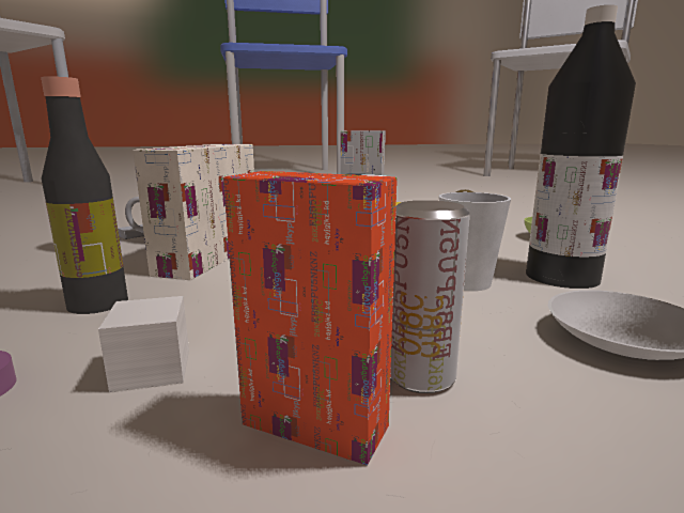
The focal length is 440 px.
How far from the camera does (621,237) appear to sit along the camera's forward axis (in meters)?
0.766

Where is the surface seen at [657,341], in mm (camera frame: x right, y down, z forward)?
(279, 75, 385)

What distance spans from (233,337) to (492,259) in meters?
0.302

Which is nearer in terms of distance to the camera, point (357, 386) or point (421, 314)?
point (357, 386)

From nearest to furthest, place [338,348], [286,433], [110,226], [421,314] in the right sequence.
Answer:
[338,348] → [286,433] → [421,314] → [110,226]

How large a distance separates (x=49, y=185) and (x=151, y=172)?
0.123m

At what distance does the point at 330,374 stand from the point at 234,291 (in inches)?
2.91

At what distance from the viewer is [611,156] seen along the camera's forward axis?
48.1 cm

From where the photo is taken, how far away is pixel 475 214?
481 millimetres

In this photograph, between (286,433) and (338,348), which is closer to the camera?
(338,348)

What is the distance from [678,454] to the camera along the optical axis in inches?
10.11

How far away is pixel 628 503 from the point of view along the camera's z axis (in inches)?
8.79

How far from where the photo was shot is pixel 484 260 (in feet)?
1.647

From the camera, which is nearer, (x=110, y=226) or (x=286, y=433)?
(x=286, y=433)

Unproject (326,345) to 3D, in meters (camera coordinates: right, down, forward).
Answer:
(-0.009, 0.049, 0.239)

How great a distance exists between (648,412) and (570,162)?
292 mm

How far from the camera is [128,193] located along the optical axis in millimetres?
1287

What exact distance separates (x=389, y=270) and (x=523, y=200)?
1.041 meters

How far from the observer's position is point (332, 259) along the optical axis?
22.3 centimetres

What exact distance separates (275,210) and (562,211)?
403 millimetres

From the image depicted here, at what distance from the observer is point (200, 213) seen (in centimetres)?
56.4

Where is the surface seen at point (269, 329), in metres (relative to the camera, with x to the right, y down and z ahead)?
(-0.042, 0.042, 0.253)

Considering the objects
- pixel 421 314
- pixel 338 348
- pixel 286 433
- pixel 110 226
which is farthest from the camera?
pixel 110 226
